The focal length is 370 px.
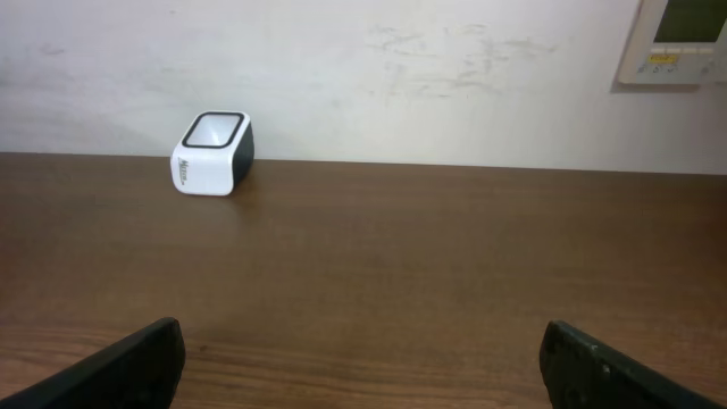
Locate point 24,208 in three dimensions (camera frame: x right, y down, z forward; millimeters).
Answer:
(-452, 7, 491)

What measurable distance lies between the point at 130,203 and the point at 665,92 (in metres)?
0.781

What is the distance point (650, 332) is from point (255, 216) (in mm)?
427

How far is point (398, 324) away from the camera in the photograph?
0.319 metres

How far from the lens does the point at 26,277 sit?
37.0 cm

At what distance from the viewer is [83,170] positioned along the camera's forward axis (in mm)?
598

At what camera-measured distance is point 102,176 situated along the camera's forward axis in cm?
58.0

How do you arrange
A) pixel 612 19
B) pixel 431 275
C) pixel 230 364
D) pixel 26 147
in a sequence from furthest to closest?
pixel 26 147 → pixel 612 19 → pixel 431 275 → pixel 230 364

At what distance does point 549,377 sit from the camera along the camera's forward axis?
9.1cm

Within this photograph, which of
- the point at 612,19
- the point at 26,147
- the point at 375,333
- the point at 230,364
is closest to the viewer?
the point at 230,364

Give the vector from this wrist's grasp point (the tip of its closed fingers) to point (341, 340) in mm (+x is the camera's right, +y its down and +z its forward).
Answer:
(-15, 79, 210)

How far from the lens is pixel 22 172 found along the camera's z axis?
59.3 cm

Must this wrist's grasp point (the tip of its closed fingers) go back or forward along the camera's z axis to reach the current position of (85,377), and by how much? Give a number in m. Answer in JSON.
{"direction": "back", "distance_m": 0.031}

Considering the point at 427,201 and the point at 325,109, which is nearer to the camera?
the point at 427,201

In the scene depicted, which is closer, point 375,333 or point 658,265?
point 375,333

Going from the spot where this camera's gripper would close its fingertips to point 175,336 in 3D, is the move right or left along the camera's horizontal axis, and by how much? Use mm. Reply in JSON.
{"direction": "left", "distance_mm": 46}

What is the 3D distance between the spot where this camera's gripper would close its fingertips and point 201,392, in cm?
22.8

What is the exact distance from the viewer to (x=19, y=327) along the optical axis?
31.5 centimetres

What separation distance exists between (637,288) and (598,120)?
305 mm

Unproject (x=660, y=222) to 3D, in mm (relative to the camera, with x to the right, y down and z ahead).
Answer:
(384, 24, 466)

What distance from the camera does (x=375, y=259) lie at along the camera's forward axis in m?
0.399

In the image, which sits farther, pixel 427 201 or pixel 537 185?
pixel 537 185

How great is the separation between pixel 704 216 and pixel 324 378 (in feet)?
1.745

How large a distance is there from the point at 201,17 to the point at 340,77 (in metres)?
0.220

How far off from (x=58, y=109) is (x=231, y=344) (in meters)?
0.594

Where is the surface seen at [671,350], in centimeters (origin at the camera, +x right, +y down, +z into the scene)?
(25.4, 12.0, 29.7)

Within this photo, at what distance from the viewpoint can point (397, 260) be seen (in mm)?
397
